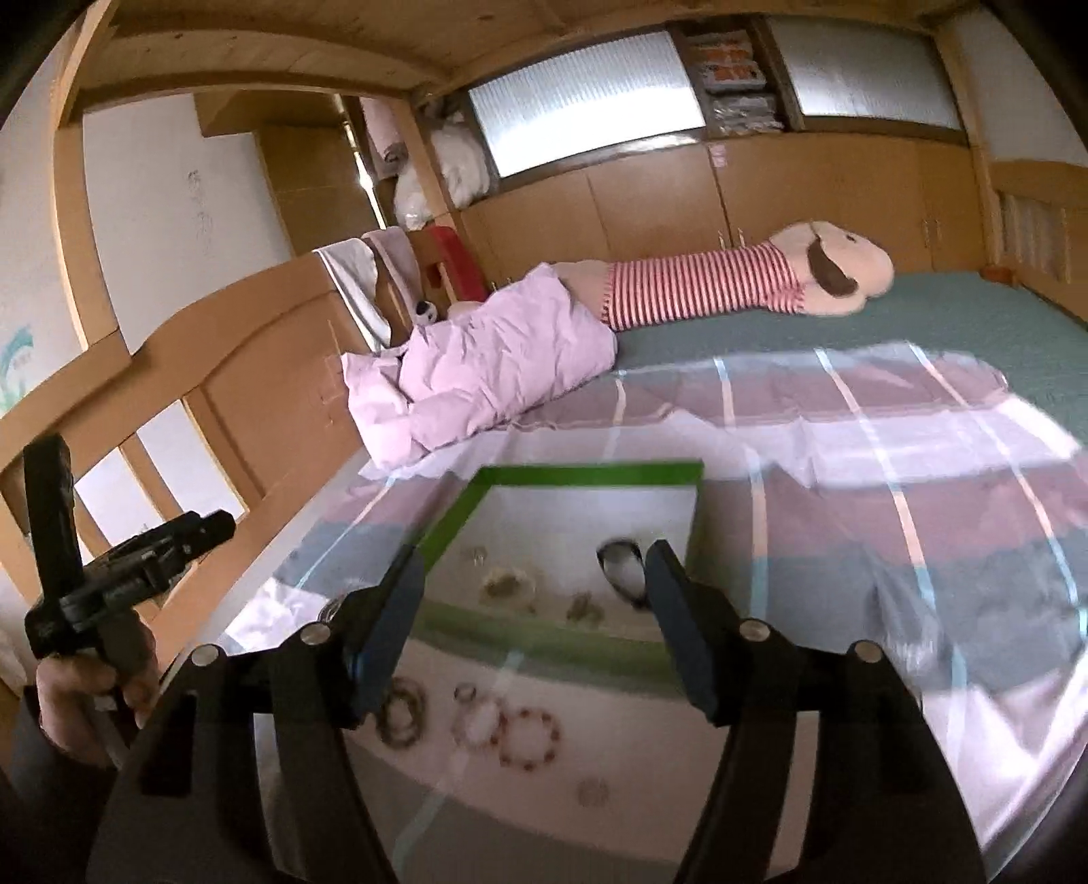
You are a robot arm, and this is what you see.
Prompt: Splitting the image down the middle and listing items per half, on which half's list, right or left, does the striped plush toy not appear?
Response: left

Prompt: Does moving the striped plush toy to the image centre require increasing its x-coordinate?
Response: no

